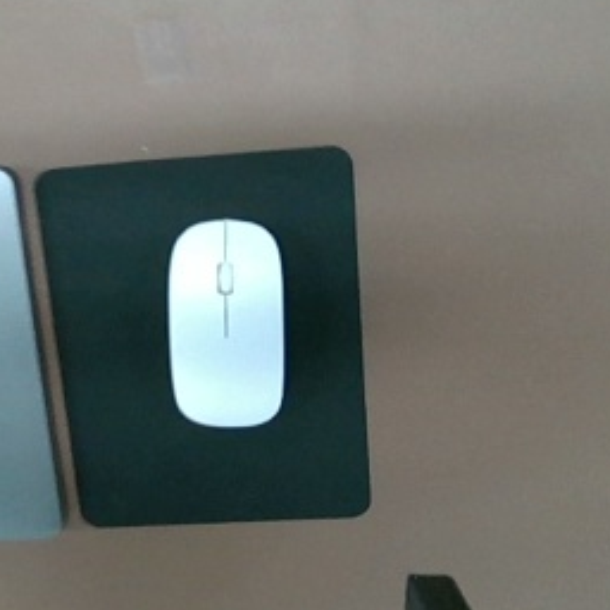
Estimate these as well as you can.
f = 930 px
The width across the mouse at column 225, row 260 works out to 58 millimeters.
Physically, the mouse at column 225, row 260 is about 112 millimeters in length.
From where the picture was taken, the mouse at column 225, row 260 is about 471 millimeters away.
